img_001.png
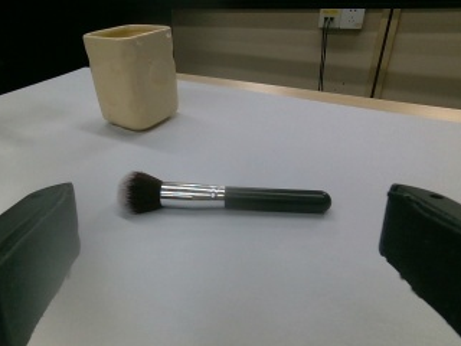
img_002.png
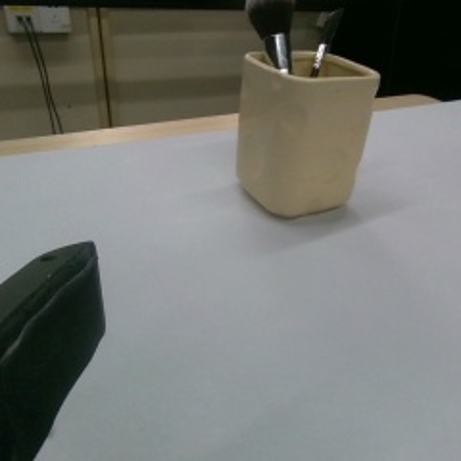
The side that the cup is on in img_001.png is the left.
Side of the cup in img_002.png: right.
